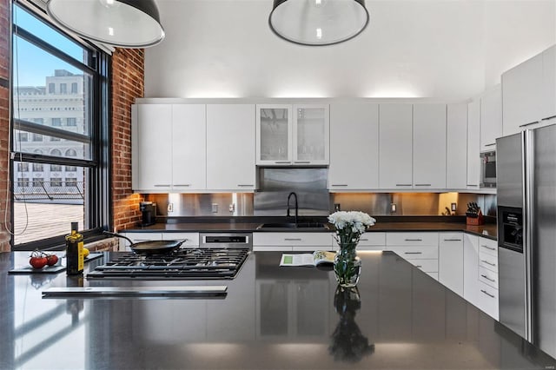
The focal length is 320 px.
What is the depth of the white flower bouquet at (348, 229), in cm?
127.2
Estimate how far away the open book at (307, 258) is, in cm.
179.0
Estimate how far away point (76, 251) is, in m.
1.518
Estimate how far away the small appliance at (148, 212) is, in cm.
372.5
